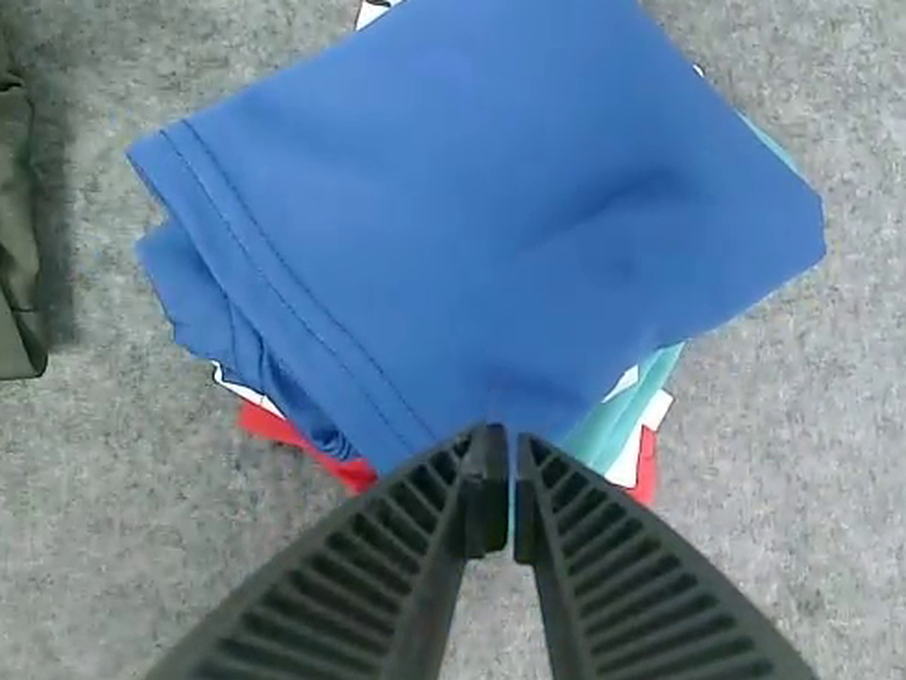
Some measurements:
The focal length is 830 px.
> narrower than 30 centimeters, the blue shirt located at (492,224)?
Yes
